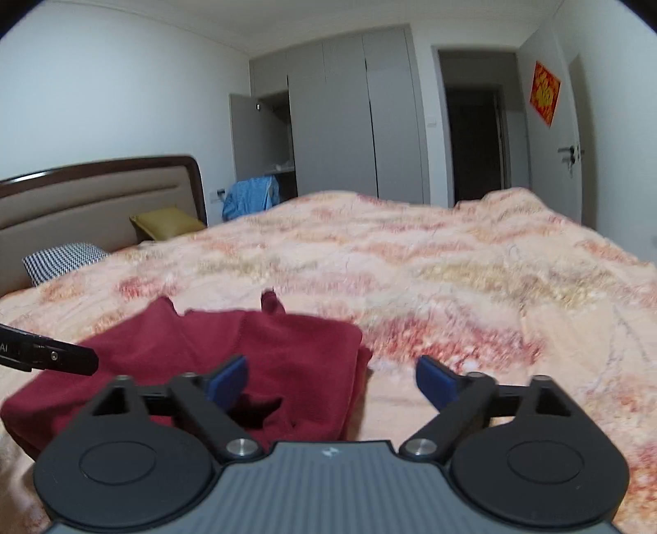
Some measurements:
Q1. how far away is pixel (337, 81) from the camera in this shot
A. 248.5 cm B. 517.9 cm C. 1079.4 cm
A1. A

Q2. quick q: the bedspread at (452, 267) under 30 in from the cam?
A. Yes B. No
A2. A

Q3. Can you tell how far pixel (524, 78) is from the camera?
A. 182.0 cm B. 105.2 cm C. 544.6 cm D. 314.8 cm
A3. A

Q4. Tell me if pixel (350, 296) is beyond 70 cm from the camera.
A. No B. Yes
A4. A

